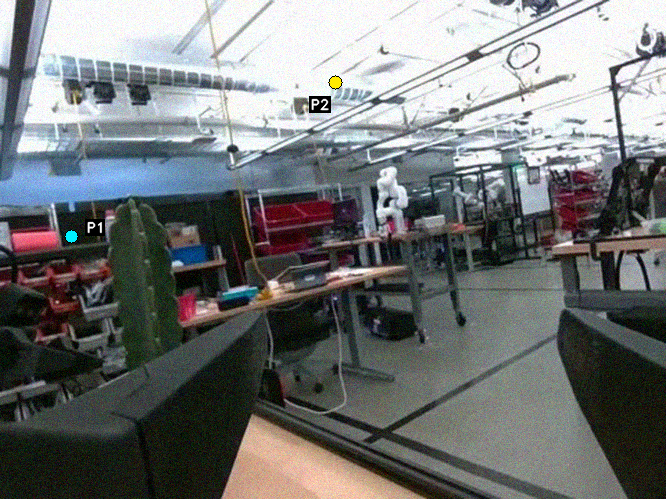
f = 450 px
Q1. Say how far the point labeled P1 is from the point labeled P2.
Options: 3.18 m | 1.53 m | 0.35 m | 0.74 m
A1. 3.18 m

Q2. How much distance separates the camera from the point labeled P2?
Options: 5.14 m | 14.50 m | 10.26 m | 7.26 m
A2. 5.14 m

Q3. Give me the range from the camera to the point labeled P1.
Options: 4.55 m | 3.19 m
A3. 4.55 m

